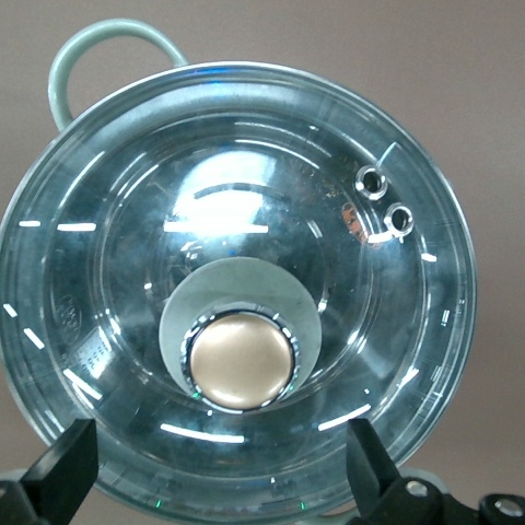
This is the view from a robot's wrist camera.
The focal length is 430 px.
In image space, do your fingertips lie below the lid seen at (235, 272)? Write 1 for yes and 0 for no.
1
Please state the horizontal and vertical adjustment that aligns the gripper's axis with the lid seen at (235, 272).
right 4 mm, then up 58 mm
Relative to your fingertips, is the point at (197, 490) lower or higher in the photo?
lower
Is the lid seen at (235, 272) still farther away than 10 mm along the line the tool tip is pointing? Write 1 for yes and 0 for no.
1
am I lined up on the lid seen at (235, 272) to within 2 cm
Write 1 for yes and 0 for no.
0
